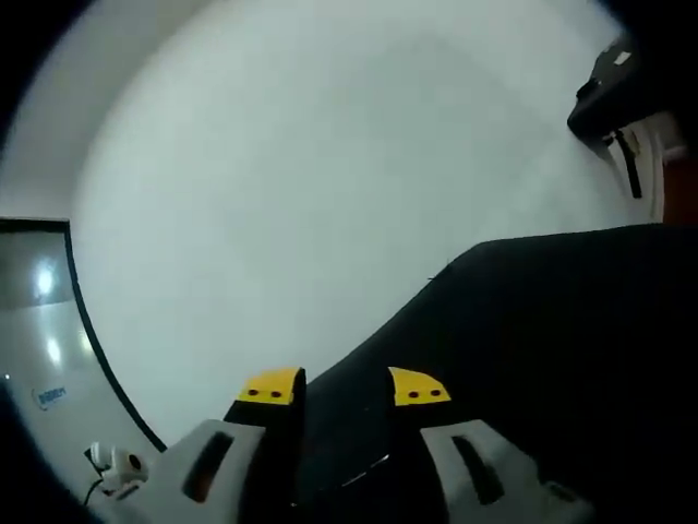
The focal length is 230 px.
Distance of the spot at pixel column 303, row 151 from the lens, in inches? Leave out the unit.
16.5

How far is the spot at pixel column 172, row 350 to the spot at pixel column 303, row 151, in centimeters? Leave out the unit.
64.1

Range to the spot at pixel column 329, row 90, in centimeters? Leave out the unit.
40.4

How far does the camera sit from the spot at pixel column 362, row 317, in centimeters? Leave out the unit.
42.1

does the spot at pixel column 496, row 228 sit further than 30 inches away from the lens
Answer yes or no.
No.

